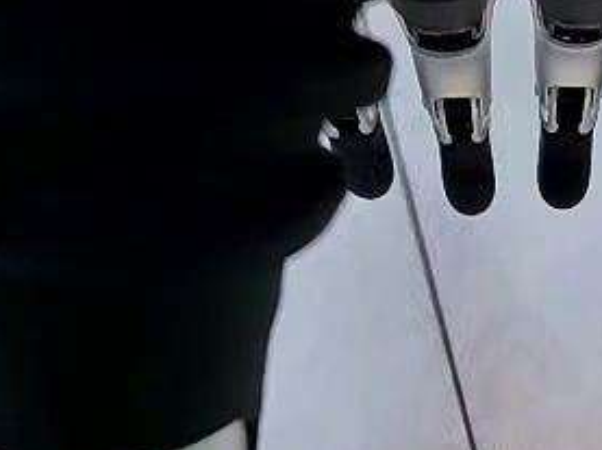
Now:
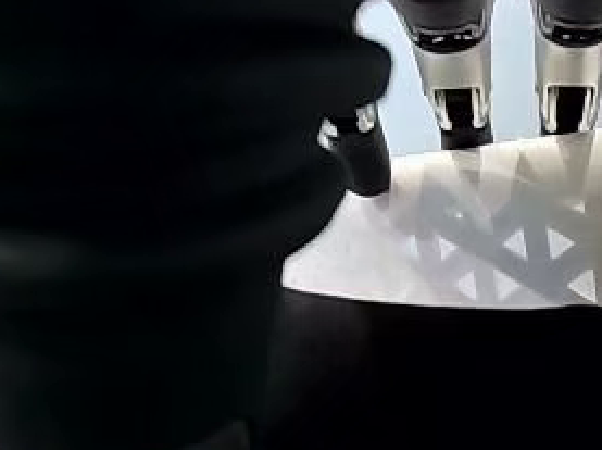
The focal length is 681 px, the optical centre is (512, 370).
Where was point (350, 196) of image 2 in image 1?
on the gripper
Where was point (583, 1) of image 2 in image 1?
on the gripper
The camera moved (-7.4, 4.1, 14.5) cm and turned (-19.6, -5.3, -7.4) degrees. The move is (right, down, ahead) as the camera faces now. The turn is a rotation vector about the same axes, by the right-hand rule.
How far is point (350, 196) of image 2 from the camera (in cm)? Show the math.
Match in image 1: it moves with the camera, so can't triangulate
Depth ≈ 12.1 cm
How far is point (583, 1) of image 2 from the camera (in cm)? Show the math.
Match in image 1: it moves with the camera, so can't triangulate
Depth ≈ 8.4 cm
